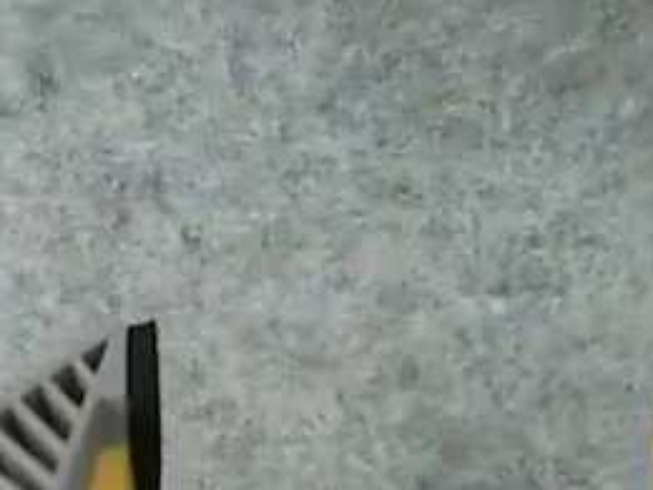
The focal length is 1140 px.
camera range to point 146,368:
123 mm
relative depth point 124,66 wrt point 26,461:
82 mm
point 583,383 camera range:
198 mm
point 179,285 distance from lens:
193 mm
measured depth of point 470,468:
201 mm
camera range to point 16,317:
194 mm
